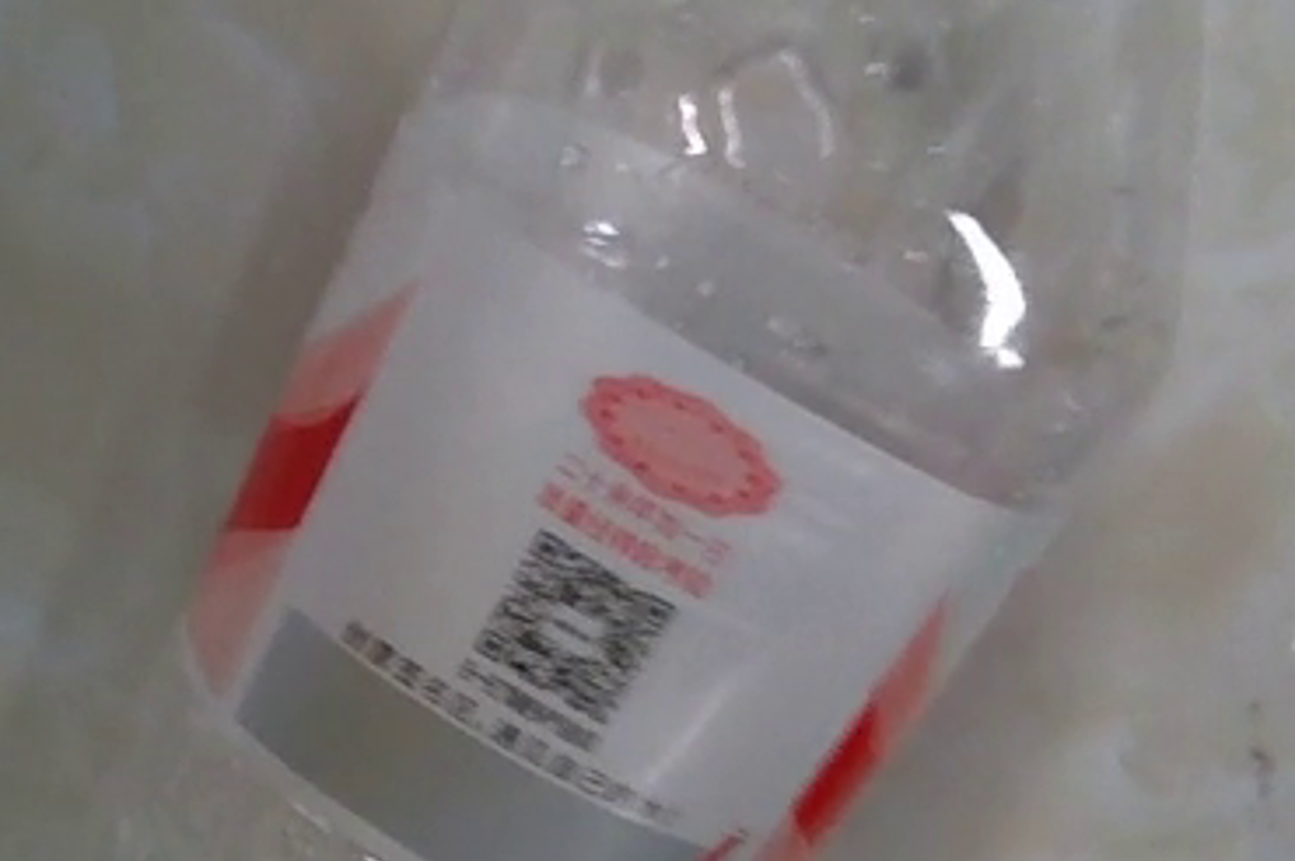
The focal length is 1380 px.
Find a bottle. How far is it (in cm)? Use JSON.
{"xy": [743, 309], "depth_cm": 9.2}
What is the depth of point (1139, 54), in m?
0.134
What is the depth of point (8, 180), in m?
0.165
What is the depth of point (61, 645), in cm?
18.4
